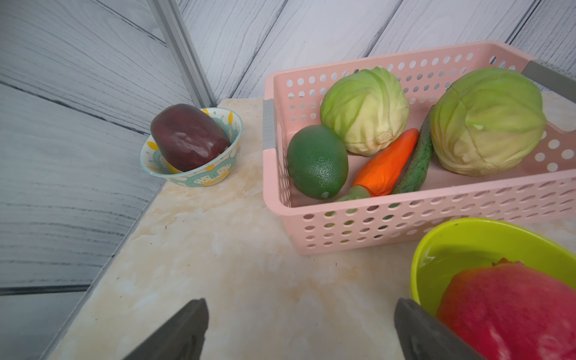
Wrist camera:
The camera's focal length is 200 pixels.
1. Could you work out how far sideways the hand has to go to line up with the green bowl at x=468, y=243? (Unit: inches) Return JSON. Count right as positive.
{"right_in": 5.0}
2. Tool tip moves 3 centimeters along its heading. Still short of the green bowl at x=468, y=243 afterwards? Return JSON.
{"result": true}
